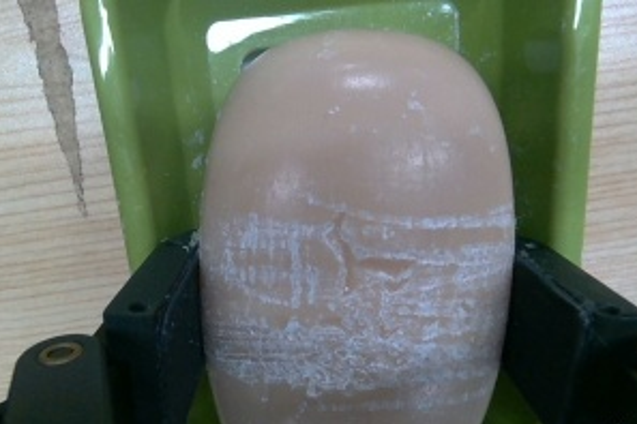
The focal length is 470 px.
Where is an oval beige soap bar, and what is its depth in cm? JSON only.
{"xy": [359, 228], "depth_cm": 6.5}
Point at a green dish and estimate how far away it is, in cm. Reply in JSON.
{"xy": [172, 48], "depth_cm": 10.2}
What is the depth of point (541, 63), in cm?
9.0
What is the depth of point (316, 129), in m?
0.064
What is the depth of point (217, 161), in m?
0.070
